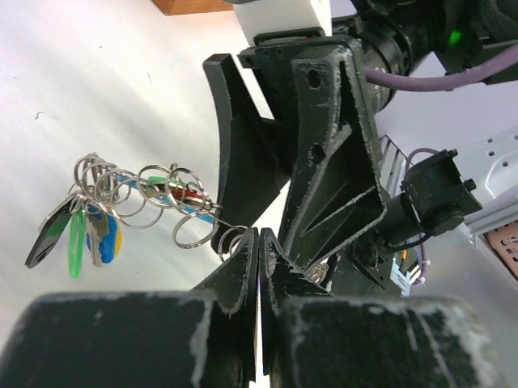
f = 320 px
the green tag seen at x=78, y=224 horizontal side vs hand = Left
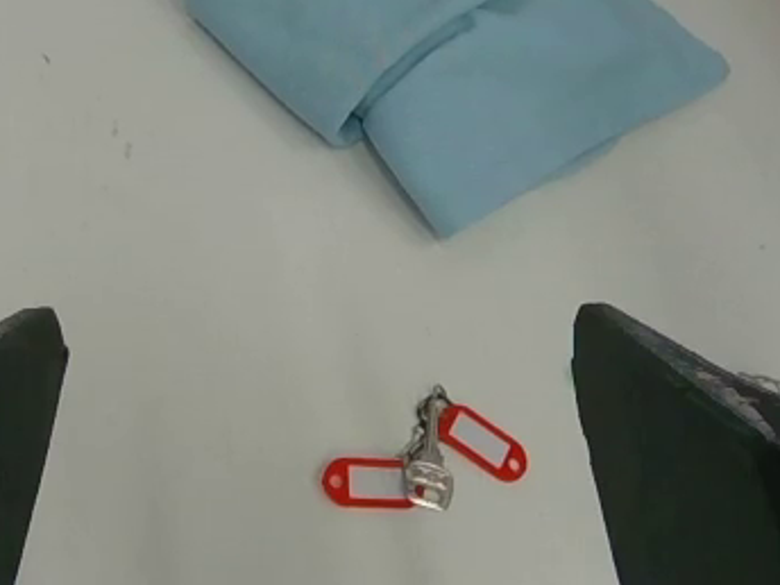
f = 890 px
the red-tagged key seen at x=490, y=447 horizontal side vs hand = Right
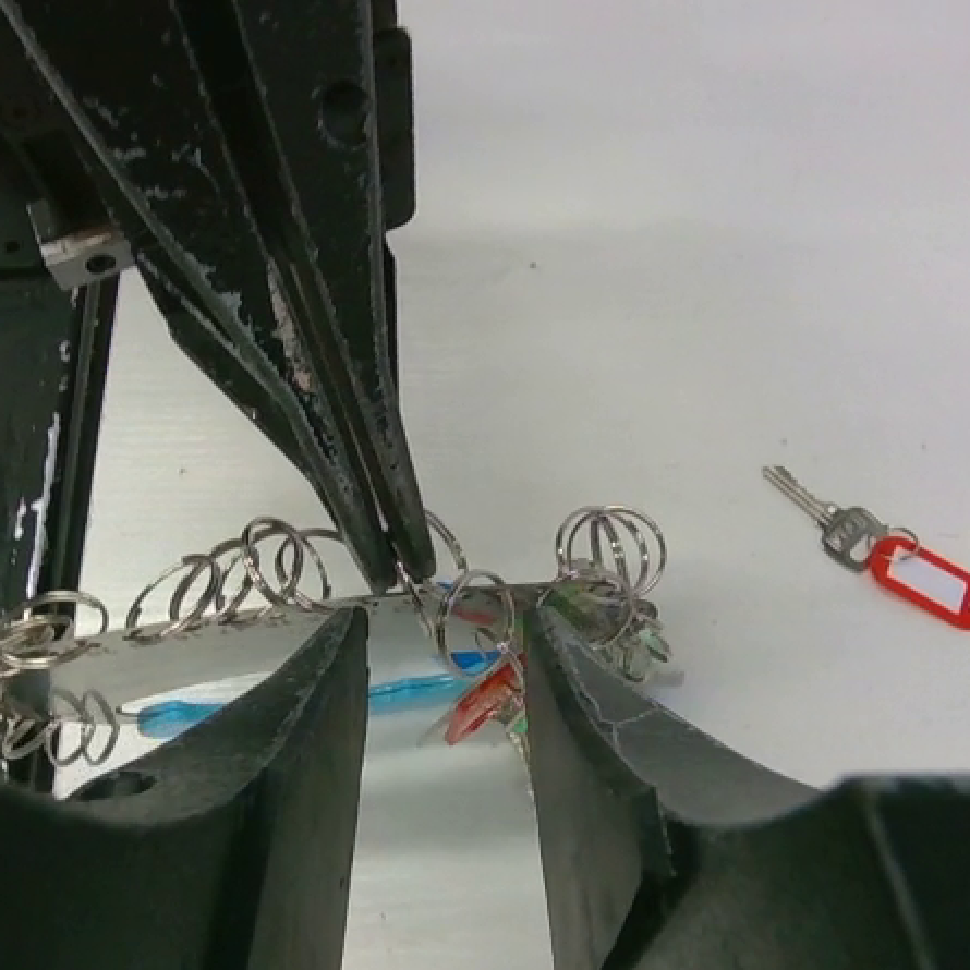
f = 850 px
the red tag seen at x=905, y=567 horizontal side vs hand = Right
